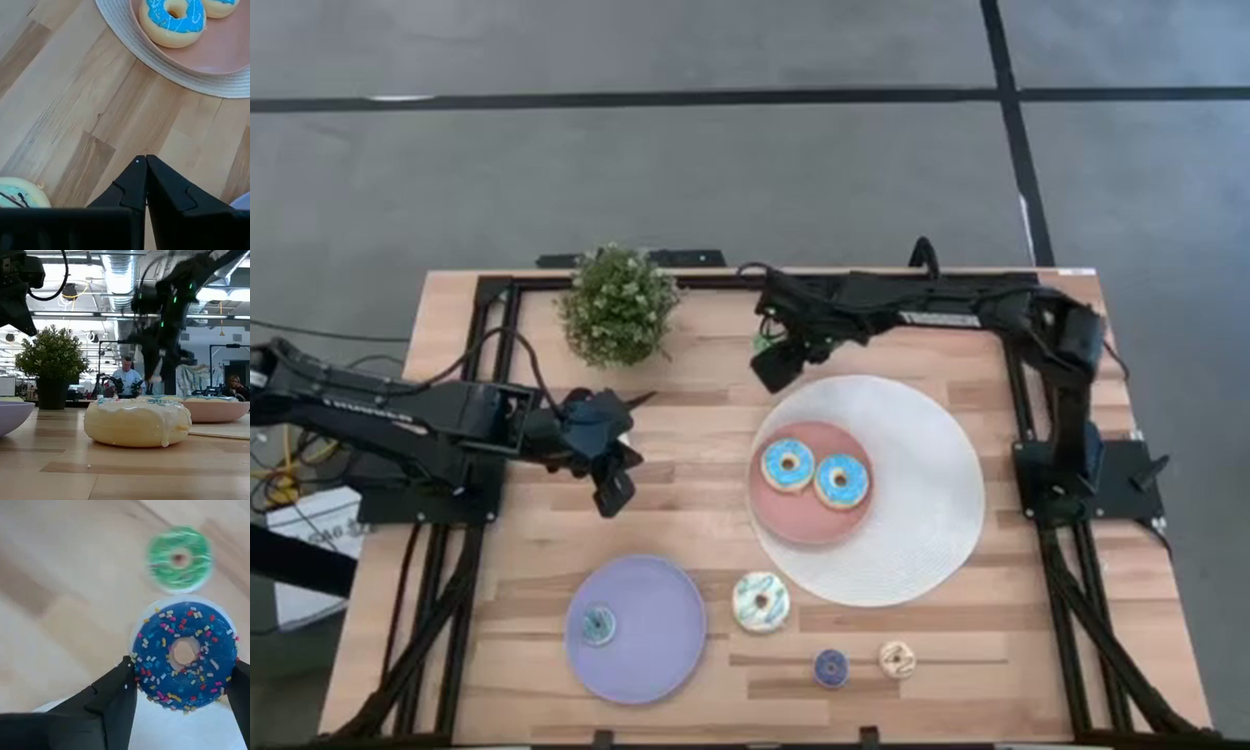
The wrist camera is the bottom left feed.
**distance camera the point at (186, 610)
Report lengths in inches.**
The z-distance from the camera to the point at (186, 610) is 3.5 in.

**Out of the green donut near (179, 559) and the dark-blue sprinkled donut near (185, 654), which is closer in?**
Of the two, the green donut near (179, 559) and the dark-blue sprinkled donut near (185, 654), the one nearest the camera is the dark-blue sprinkled donut.

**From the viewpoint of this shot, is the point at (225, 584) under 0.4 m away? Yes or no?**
Yes

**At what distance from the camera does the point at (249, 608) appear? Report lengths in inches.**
From where the picture was taken, the point at (249, 608) is about 6.3 in away.

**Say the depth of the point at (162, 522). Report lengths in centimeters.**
The point at (162, 522) appears at a camera distance of 17.4 cm.

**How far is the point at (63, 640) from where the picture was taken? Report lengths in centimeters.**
The point at (63, 640) has a depth from the camera of 19.1 cm.

